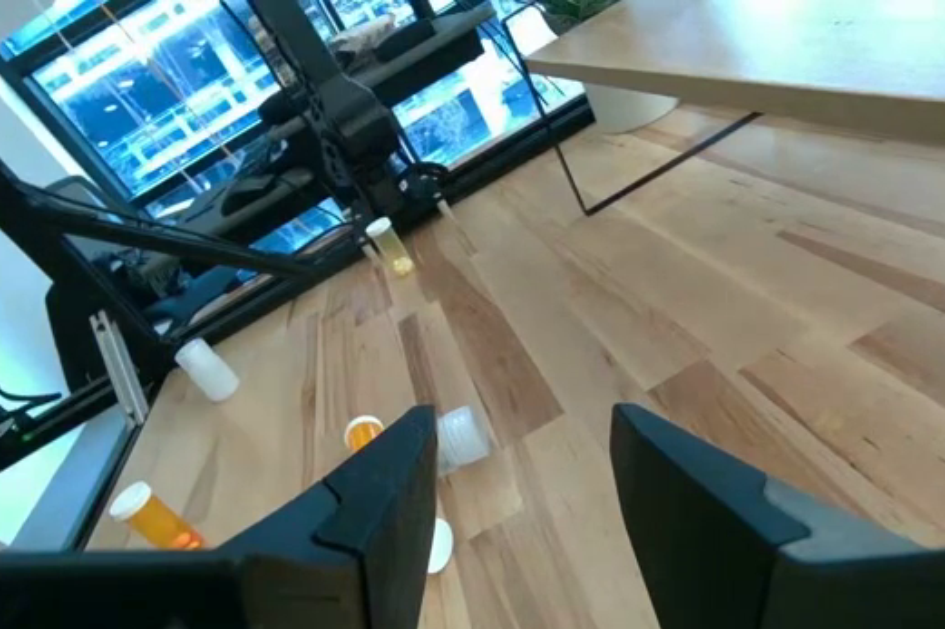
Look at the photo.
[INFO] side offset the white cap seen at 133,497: left 24cm
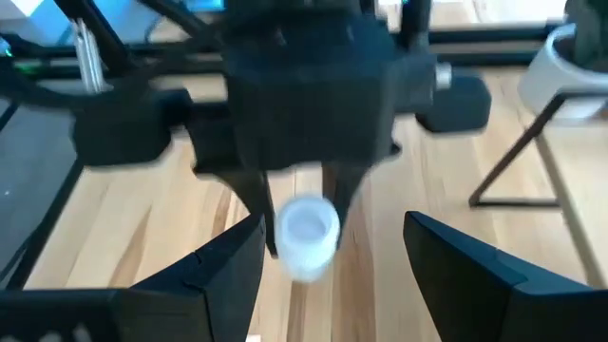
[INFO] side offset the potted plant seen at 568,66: right 29cm
